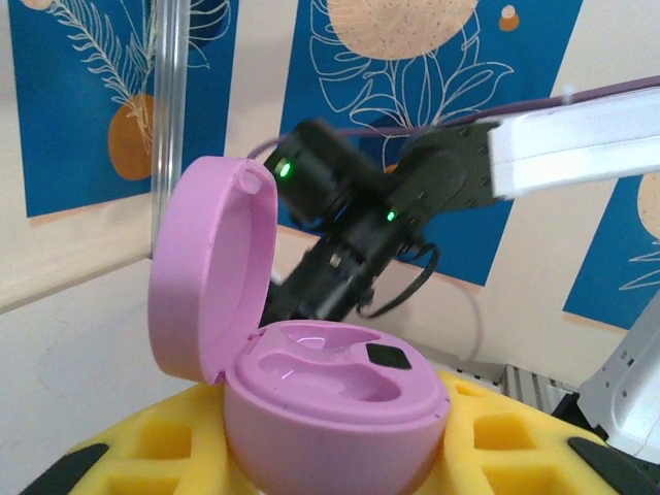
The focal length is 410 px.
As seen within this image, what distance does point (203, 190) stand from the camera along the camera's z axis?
6.4 centimetres

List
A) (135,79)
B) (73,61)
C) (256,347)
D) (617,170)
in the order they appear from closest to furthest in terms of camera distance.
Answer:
1. (256,347)
2. (617,170)
3. (73,61)
4. (135,79)

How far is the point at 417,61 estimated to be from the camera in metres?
0.630

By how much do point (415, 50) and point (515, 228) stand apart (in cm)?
32.0

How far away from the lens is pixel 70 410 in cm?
44.6

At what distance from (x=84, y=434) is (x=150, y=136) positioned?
55.6cm

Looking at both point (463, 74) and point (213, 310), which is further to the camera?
point (463, 74)

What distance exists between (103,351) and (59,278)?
21.9 cm

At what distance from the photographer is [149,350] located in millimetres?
566

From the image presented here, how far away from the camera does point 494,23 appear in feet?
1.909

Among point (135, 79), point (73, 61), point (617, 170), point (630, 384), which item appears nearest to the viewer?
point (617, 170)

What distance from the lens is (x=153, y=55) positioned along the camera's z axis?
734 millimetres

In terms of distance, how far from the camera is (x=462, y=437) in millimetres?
61

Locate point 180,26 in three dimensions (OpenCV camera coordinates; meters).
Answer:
(-0.272, -0.402, 0.731)

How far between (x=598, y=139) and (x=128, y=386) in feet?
1.781

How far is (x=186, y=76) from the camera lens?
0.770 m

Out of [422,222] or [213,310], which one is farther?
[422,222]

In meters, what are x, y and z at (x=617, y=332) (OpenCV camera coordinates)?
(0.449, 0.134, 0.629)

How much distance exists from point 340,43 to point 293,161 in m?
0.453

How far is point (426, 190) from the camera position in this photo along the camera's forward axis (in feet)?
0.898

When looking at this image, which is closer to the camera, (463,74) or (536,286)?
(463,74)

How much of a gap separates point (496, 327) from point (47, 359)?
0.671 meters

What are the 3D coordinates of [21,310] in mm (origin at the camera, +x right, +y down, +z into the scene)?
(-457, 94, 592)
